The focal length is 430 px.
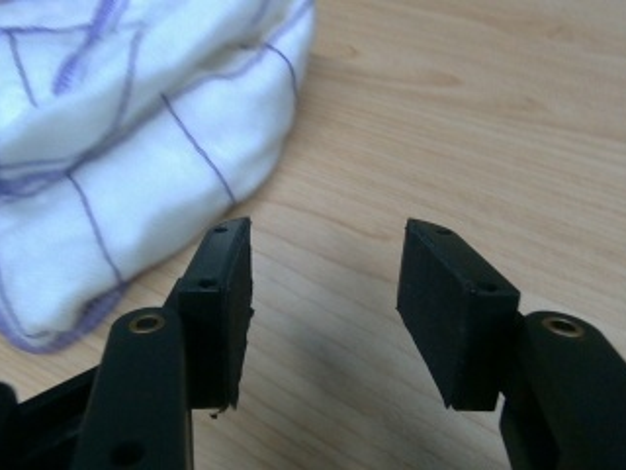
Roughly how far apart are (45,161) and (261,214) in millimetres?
74

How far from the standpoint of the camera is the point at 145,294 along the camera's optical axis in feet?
0.452

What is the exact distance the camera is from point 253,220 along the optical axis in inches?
6.14

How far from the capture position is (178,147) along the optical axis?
14.4cm

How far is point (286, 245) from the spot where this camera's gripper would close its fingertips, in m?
0.040

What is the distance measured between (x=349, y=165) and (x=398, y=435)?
0.099 metres

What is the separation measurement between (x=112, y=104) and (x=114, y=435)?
0.386 ft

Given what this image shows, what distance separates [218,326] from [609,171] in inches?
6.80

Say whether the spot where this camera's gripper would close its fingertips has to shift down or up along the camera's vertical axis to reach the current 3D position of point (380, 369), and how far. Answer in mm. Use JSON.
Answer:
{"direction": "down", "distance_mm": 34}

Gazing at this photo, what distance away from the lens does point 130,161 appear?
140mm

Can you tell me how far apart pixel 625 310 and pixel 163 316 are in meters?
0.147

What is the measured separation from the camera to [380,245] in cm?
15.3

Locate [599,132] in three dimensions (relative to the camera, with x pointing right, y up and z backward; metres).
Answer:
(0.120, 0.043, -0.186)

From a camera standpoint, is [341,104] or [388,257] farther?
[341,104]

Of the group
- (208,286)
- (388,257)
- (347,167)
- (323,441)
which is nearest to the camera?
(208,286)

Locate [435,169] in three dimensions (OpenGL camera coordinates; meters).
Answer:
(0.048, 0.026, -0.172)

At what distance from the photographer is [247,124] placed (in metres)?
0.152

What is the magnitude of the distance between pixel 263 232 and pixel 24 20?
0.176 m

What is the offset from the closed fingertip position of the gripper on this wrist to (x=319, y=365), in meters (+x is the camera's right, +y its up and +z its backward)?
(0.001, -0.033, -0.017)

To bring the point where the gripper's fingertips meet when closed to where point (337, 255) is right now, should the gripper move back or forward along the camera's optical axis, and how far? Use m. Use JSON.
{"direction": "forward", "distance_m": 0.037}

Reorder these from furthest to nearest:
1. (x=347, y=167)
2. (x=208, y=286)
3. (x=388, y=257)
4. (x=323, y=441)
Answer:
(x=347, y=167) → (x=388, y=257) → (x=323, y=441) → (x=208, y=286)

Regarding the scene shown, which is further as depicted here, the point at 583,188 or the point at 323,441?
the point at 583,188

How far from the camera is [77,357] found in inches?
4.96

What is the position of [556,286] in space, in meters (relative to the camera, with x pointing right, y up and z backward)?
(0.081, -0.017, -0.147)

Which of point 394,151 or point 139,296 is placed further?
point 394,151

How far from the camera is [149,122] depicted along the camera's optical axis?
145 millimetres

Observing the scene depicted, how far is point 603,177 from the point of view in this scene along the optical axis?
6.82 inches
